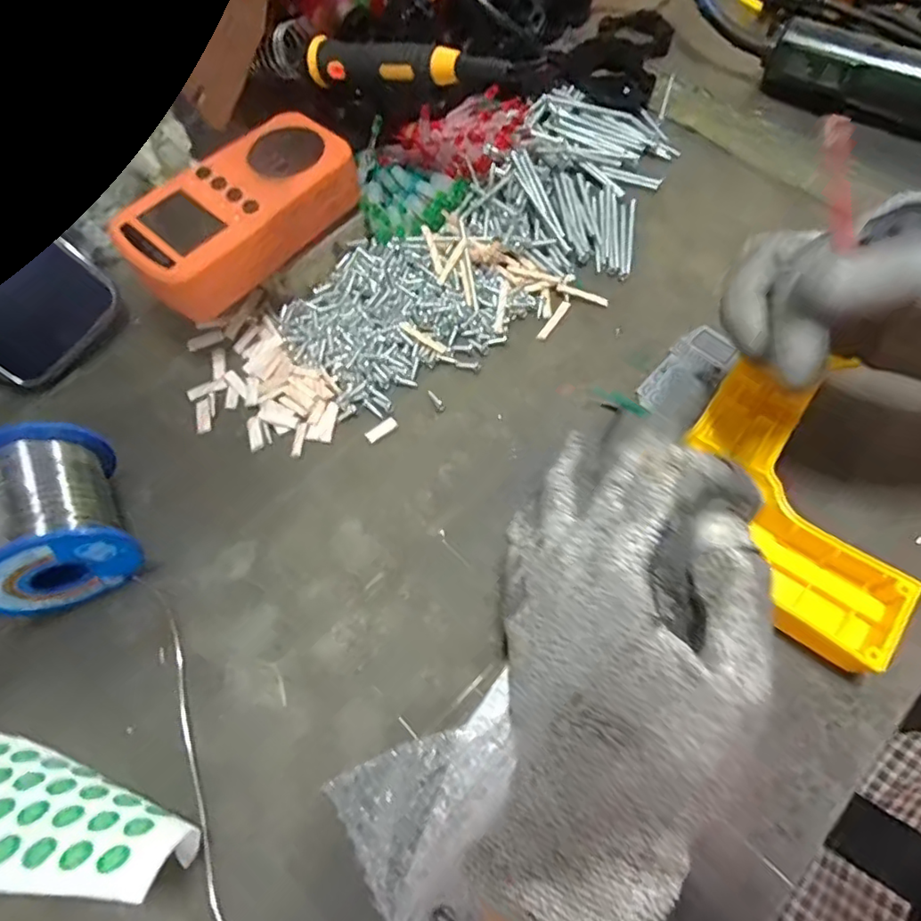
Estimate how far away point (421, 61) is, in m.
0.305
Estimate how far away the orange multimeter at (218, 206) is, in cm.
31.0
